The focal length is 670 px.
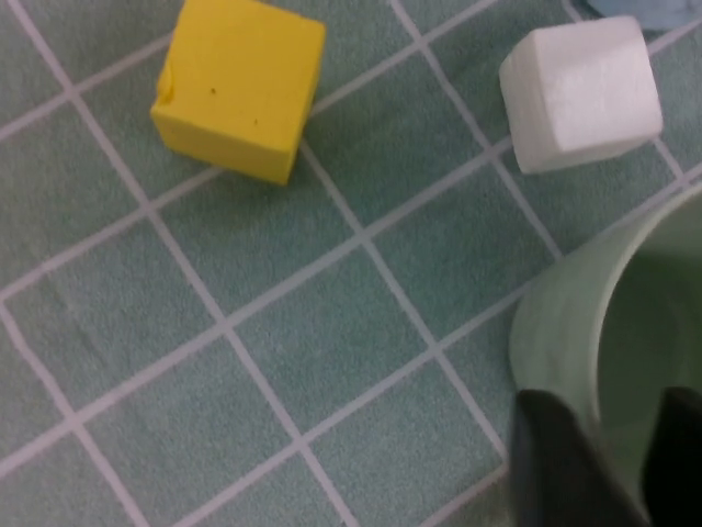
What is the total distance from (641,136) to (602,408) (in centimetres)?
8.2

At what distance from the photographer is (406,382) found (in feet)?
0.676

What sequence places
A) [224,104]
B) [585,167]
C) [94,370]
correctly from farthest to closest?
[585,167] → [94,370] → [224,104]

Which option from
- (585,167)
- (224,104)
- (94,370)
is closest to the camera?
(224,104)

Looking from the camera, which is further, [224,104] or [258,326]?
[258,326]

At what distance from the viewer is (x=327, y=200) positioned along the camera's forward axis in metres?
0.212

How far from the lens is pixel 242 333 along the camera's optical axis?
0.664 ft

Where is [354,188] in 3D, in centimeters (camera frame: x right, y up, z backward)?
(0.1, 2.6, -21.4)

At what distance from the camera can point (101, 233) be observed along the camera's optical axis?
0.202 meters

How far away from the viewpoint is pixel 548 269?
204mm

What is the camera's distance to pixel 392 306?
20.9 centimetres

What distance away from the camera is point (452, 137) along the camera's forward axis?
221 mm

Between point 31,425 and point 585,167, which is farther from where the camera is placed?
point 585,167

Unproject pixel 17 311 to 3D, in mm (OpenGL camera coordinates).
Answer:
(-98, -12, -196)

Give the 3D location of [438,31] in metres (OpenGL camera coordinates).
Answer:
(0.029, 0.080, -0.226)

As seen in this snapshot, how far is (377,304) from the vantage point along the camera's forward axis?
0.209m

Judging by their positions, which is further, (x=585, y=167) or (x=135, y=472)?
(x=585, y=167)

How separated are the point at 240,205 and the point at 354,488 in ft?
0.304

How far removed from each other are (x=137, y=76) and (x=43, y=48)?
30 millimetres

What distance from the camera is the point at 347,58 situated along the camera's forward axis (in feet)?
0.724

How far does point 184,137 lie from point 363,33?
0.073m

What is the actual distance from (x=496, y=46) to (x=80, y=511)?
195mm

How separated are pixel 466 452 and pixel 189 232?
10.9 cm
